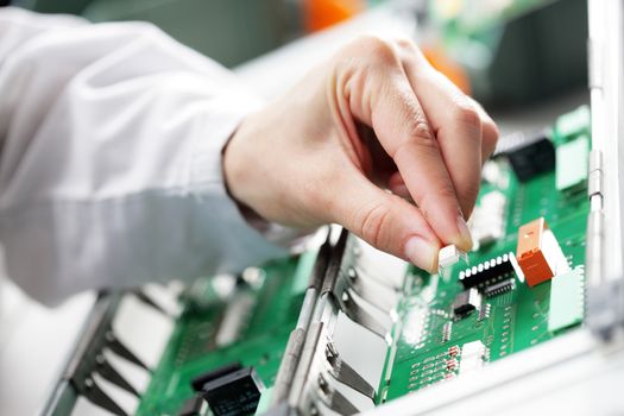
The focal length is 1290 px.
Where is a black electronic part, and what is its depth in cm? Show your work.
Pixel: (487, 271)
Endpoints: (461, 282), (514, 257)
Apparent span = √((514 - 461)² + (282 - 257)²) = 59 px
Real span ≈ 2.5 cm
Depth = focal length × real span / apparent span = 1290 × 2.5 / 59 = 54.7 cm
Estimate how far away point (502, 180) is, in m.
0.666
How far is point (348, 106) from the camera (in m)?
0.599
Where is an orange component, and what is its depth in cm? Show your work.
Pixel: (534, 252)
Endpoints: (531, 221), (535, 284)
Apparent span = √((535 - 531)² + (284 - 221)²) = 63 px
Real span ≈ 2.7 cm
Depth = focal length × real span / apparent span = 1290 × 2.7 / 63 = 55.3 cm
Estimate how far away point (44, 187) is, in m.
0.713
